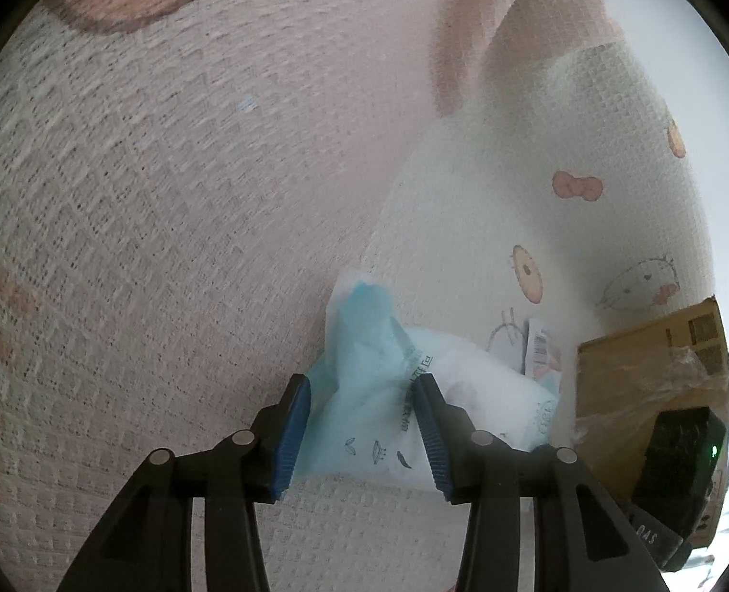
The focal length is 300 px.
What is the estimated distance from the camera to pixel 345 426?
0.348ft

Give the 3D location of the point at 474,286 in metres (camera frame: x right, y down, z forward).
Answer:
(0.084, -0.007, 0.214)

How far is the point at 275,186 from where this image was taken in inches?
5.47

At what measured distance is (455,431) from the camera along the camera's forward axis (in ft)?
0.26

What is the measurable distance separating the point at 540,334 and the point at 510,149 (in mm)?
182

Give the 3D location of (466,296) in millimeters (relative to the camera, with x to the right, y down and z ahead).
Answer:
(74, 0, 206)

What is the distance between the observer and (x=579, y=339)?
11.40 inches

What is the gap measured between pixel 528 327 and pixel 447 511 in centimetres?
17.3

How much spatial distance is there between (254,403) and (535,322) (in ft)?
0.82

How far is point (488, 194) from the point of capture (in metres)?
0.27

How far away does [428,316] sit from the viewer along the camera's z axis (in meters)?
0.18

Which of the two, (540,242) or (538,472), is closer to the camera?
(538,472)

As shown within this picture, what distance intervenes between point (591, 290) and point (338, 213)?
387mm

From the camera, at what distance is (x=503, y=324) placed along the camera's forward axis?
0.22 m

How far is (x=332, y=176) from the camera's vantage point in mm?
162

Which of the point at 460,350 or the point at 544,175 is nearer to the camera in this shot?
the point at 460,350

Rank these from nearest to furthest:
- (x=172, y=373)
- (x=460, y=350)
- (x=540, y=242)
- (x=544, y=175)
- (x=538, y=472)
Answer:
(x=538, y=472)
(x=172, y=373)
(x=460, y=350)
(x=544, y=175)
(x=540, y=242)
